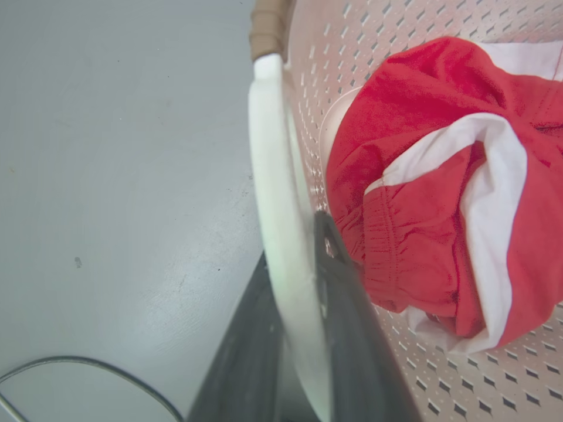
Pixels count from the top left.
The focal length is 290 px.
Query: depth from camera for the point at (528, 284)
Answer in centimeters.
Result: About 17.7 centimeters.
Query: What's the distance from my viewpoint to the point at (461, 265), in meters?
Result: About 0.185 meters.
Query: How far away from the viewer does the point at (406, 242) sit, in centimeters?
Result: About 19.0 centimeters.
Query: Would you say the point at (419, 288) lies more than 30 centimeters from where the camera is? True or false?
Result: False.
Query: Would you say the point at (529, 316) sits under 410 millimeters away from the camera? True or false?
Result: True.
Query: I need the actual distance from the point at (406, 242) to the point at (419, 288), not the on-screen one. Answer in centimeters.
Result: About 3.3 centimeters.
